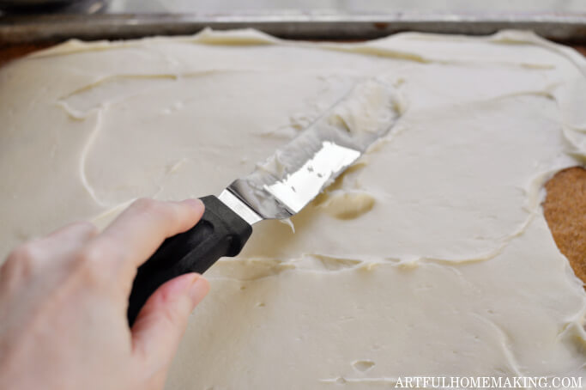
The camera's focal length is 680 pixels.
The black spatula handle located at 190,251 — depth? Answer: 29.6 cm
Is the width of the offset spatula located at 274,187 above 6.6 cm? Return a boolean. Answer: False
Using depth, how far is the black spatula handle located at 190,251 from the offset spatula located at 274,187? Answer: 10.0 cm
